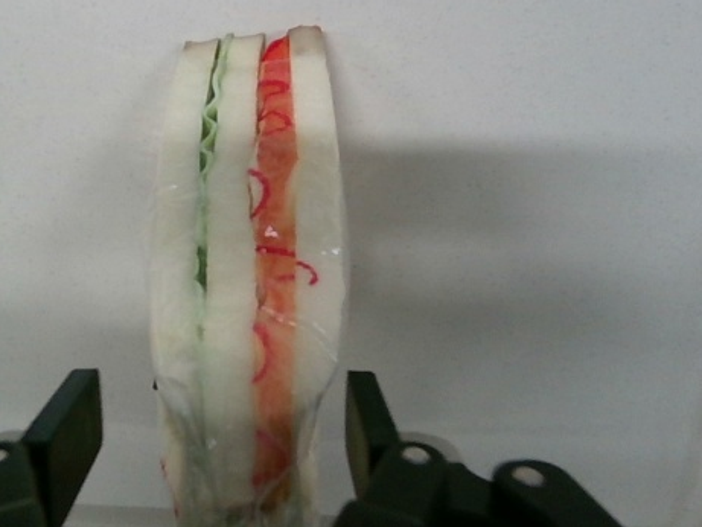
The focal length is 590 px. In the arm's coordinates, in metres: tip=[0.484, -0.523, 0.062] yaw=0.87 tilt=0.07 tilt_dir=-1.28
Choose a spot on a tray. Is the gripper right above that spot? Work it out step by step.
Tray: at (532, 3)
Going straight down, the gripper lands at: (226, 392)
Offset right in the image: about 0.096 m
Offset up in the image: about 0.108 m
Image right, in the arm's axes = (cos(yaw), sin(yaw)) = (cos(0.87), sin(0.87)) = (0.645, 0.764)
Image up, in the arm's axes = (-sin(yaw), cos(yaw)) = (-0.764, 0.645)
Move = offset right * image right + offset up * image up = 0.096 * (0.645, 0.764) + 0.108 * (-0.764, 0.645) = (-0.021, 0.143) m
Target = tip + move = (0.484, -0.523) + (-0.021, 0.143) = (0.463, -0.380) m
Distance to move = sqrt((-0.021)^2 + 0.143^2) = 0.145 m
Lined up (within 0.02 m)? 0.145 >= 0.02, so no
